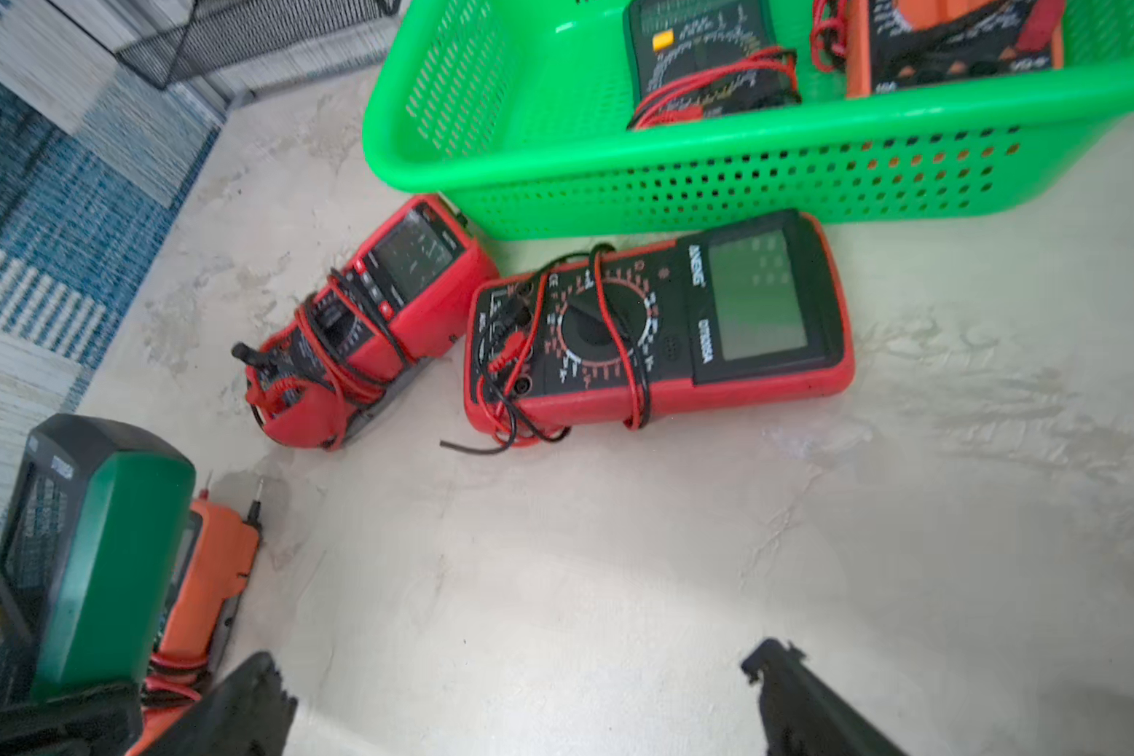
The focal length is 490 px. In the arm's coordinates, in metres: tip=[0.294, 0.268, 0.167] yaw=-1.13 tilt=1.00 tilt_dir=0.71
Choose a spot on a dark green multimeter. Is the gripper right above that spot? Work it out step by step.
Dark green multimeter: pixel (101, 494)
Where the gripper would land: (652, 686)
Gap right in the image ≈ -0.113 m
Gap up in the image ≈ 0.041 m
Image right, in the arm's axes = (cos(yaw), sin(yaw)) = (cos(-1.13), sin(-1.13)) = (0.427, -0.904)
Image up, in the arm's axes = (-sin(yaw), cos(yaw)) = (0.904, 0.427)
Move = gap right * image right + gap up * image up = -0.113 * (0.427, -0.904) + 0.041 * (0.904, 0.427) = (-0.011, 0.120) m
New position = tip + move = (0.294, 0.268) + (-0.011, 0.120) = (0.283, 0.388) m
Length of the move = sqrt((-0.011)^2 + 0.120^2) = 0.121 m
Lined up (within 0.02 m)? 0.121 >= 0.02, so no
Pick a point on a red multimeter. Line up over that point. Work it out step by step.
Red multimeter: pixel (383, 319)
Where the gripper would land: (652, 686)
Gap right in the image ≈ -0.129 m
Gap up in the image ≈ 0.183 m
Image right, in the arm's axes = (cos(yaw), sin(yaw)) = (cos(-1.13), sin(-1.13)) = (0.427, -0.904)
Image up, in the arm's axes = (-sin(yaw), cos(yaw)) = (0.904, 0.427)
Move = gap right * image right + gap up * image up = -0.129 * (0.427, -0.904) + 0.183 * (0.904, 0.427) = (0.110, 0.195) m
New position = tip + move = (0.294, 0.268) + (0.110, 0.195) = (0.404, 0.463) m
Length of the move = sqrt(0.110^2 + 0.195^2) = 0.224 m
Lined up to begin with (within 0.02 m)? 0.224 >= 0.02, so no
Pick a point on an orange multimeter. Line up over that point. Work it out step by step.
Orange multimeter: pixel (218, 546)
Where the gripper would land: (652, 686)
Gap right in the image ≈ -0.259 m
Gap up in the image ≈ 0.070 m
Image right, in the arm's axes = (cos(yaw), sin(yaw)) = (cos(-1.13), sin(-1.13)) = (0.427, -0.904)
Image up, in the arm's axes = (-sin(yaw), cos(yaw)) = (0.904, 0.427)
Move = gap right * image right + gap up * image up = -0.259 * (0.427, -0.904) + 0.070 * (0.904, 0.427) = (-0.047, 0.264) m
New position = tip + move = (0.294, 0.268) + (-0.047, 0.264) = (0.247, 0.532) m
Length of the move = sqrt((-0.047)^2 + 0.264^2) = 0.268 m
Lined up to begin with (within 0.02 m)? 0.268 >= 0.02, so no
